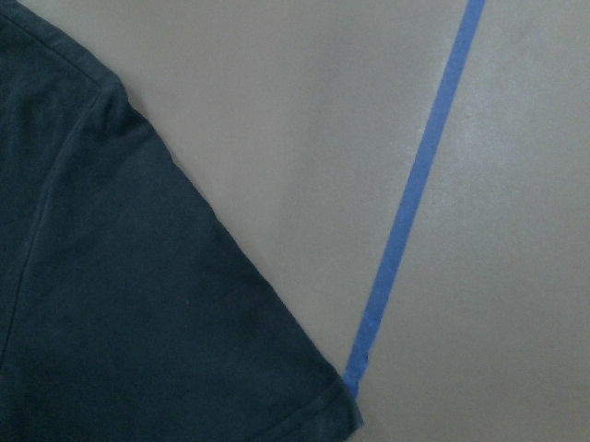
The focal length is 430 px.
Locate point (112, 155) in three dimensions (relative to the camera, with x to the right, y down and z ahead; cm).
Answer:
(-11.3, -4.0, 26.2)

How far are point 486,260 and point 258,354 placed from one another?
0.134 metres

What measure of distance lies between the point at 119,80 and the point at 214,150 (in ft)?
0.266

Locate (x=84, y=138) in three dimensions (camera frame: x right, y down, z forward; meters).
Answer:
(-0.132, -0.051, 0.267)

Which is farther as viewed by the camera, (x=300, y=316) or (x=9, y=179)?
(x=9, y=179)

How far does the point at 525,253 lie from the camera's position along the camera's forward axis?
0.232m

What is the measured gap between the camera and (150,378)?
230 mm

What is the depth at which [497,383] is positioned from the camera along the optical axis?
216 mm

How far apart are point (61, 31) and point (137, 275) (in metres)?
0.180

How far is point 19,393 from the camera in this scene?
228mm

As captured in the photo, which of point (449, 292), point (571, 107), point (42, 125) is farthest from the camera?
point (42, 125)

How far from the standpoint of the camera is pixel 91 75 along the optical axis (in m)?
0.279

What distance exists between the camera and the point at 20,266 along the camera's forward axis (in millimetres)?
247

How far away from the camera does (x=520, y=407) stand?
0.697ft

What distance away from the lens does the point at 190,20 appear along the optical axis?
28.9cm

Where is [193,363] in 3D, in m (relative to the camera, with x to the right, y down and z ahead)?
(-0.056, 0.078, 0.230)

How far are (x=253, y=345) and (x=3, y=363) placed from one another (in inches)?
5.39

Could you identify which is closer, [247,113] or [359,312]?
[359,312]

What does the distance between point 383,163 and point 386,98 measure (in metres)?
0.043

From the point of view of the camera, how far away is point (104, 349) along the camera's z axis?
0.234 meters

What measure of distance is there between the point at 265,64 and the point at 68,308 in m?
0.188

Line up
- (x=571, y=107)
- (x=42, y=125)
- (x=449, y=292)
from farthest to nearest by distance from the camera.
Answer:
1. (x=42, y=125)
2. (x=571, y=107)
3. (x=449, y=292)

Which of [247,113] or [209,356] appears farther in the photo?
[247,113]
